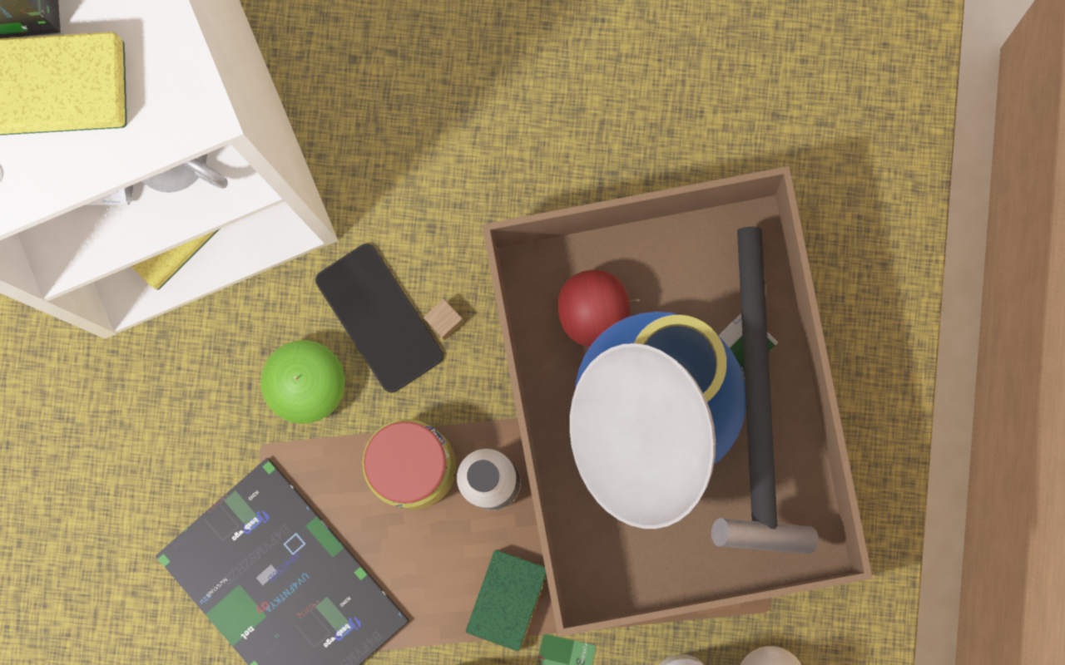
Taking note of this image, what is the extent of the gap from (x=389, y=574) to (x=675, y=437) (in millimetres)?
338

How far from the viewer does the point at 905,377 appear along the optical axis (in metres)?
2.124

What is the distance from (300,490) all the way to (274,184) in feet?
1.390

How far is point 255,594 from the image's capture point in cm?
211.6

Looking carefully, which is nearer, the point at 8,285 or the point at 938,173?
the point at 8,285

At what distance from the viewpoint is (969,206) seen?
277.8 cm

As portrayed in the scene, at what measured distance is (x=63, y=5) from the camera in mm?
1651

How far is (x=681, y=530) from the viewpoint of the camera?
6.936 ft

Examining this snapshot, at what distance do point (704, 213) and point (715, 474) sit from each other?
26.5cm

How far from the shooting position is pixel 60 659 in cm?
213.1

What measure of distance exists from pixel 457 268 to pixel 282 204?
190 mm

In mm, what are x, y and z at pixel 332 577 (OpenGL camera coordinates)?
(-200, -245, -2115)

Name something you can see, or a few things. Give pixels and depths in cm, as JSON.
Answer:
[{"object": "jar", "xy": [408, 464], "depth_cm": 204.1}, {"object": "block", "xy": [443, 319], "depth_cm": 212.4}]

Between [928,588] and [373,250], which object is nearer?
[373,250]

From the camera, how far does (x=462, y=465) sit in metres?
2.021

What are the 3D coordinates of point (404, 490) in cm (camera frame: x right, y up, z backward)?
(-12.3, -15.3, -203.8)

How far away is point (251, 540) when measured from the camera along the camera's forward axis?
2122 millimetres

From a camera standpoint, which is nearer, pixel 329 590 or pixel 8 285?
pixel 8 285
